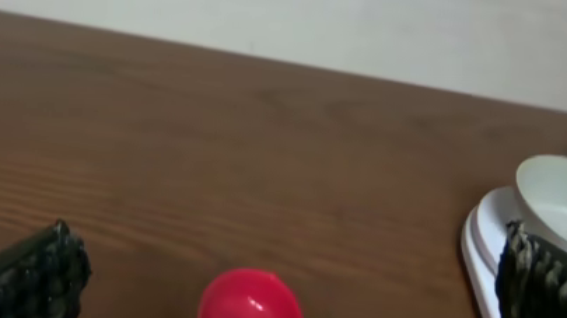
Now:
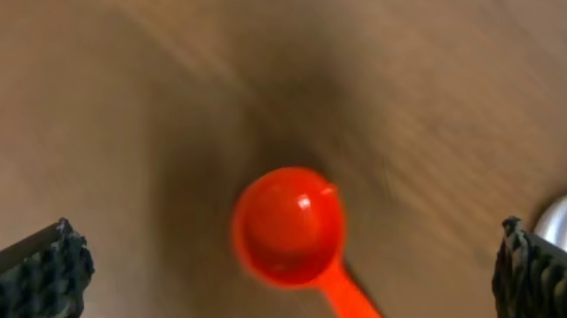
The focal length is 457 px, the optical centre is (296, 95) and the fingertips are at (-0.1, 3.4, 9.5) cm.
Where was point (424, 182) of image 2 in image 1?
[355, 256]
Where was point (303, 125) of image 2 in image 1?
[233, 252]
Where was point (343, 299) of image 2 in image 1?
out of view
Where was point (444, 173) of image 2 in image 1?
[368, 242]
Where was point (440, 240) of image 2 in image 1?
[386, 291]
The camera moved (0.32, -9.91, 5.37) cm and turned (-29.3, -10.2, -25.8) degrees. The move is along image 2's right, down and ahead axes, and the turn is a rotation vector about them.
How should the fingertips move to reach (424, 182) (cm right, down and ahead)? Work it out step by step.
In image 1: (355, 256)
Lens distortion: small
Without the rotation = (355, 256) rotated by (29.3, 10.2, 25.8) degrees = (410, 51)
Parallax in y = 51 - 182 = -131 px
Pixels from centre = 51 - 95 = -44 px
Depth = (focal length * move down - pixels from centre * move ahead) / parallax = (457 * (-9.91) - (-44) * 5.37) / (-131) = (-4528.87 - (-236.28)) / (-131) = -4292.59 / (-131) = 32.8 cm
Right of the camera = (x - centre x) * depth / focal length = (424 - 296) * 32.8 / 457 = 9.2 cm
Down from the camera = (y - centre y) * depth / focal length = (182 - 95) * 32.8 / 457 = 6.2 cm
Offset = (right, down, depth) - fingertips = (9.2, 6.2, 32.8) - (-0.1, 3.4, 9.5) = (9.3, 2.8, 23.3) cm
Between the fingers? no
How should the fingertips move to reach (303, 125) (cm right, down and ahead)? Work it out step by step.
In image 1: (233, 252)
Lens distortion: small
Without the rotation = (233, 252) rotated by (29.3, 10.2, 25.8) degrees = (307, -5)
Parallax in y = -5 - 125 = -130 px
Pixels from centre = -5 - 95 = -100 px
Depth = (focal length * move down - pixels from centre * move ahead) / parallax = (457 * (-9.91) - (-100) * 5.37) / (-130) = (-4528.87 - (-537)) / (-130) = -3991.87 / (-130) = 30.7 cm
Right of the camera = (x - centre x) * depth / focal length = (303 - 296) * 30.7 / 457 = 0.5 cm
Down from the camera = (y - centre y) * depth / focal length = (125 - 95) * 30.7 / 457 = 2.0 cm
Offset = (right, down, depth) - fingertips = (0.5, 2.0, 30.7) - (-0.1, 3.4, 9.5) = (0.6, -1.4, 21.2) cm
Between the fingers? no
